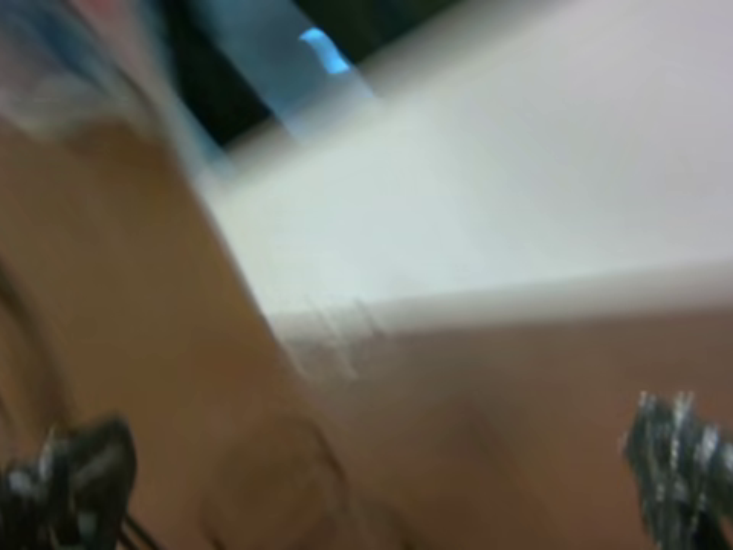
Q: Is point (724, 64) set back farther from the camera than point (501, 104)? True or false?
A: False.
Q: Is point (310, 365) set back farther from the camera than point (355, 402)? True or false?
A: True.
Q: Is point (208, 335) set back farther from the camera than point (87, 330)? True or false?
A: True.
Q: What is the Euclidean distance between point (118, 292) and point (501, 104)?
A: 30.4 inches.
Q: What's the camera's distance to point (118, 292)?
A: 37.6 inches.
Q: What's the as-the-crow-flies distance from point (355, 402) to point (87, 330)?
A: 22.1 inches.
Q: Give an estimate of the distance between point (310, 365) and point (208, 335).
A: 12.5 inches.
